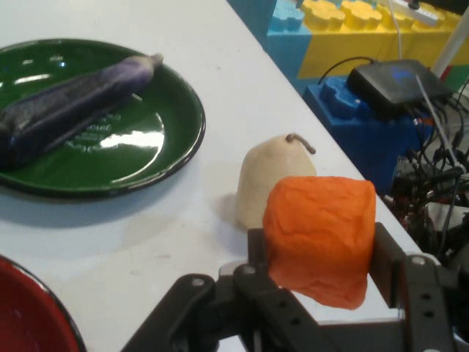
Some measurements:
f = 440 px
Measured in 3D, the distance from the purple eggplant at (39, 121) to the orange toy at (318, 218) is 28.1cm.
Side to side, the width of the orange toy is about 4.0cm.
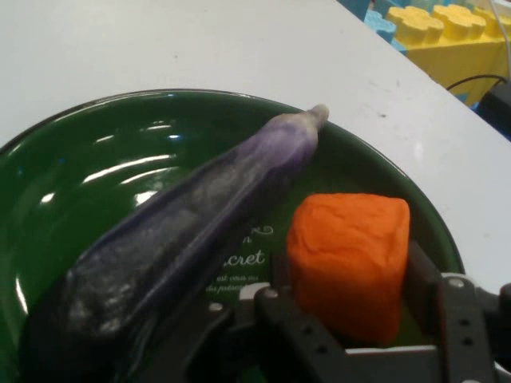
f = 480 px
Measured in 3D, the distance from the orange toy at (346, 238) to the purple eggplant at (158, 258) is 7.2cm.
